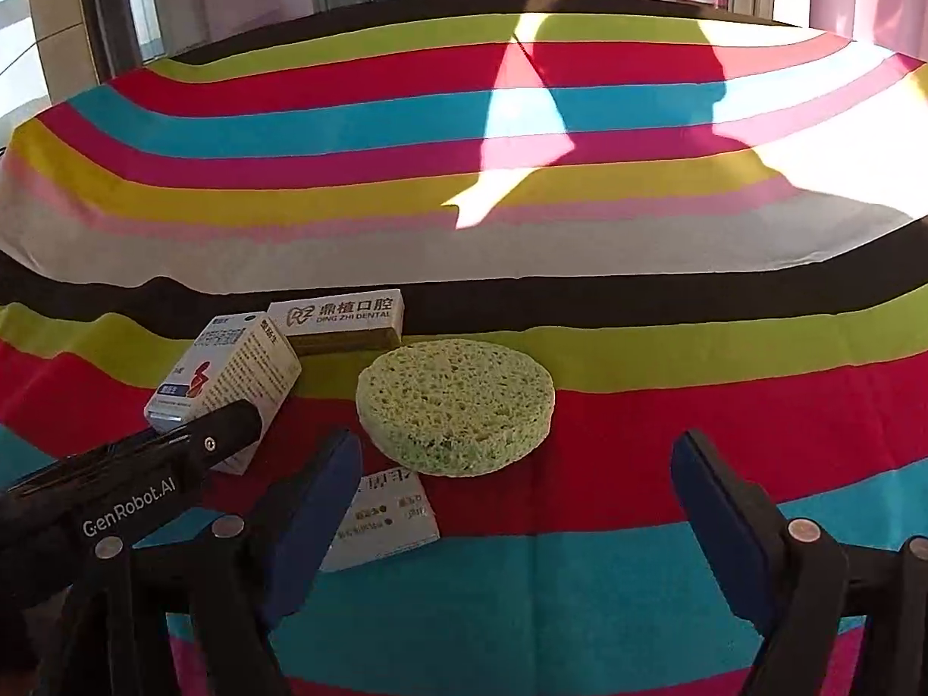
The span of the green sponge from edge to edge is 72 millimetres.
The z-distance from the camera to the white box at column 241, row 355 is 172 millimetres.
Relative to the camera, the green sponge sits at a depth of 165 millimetres.
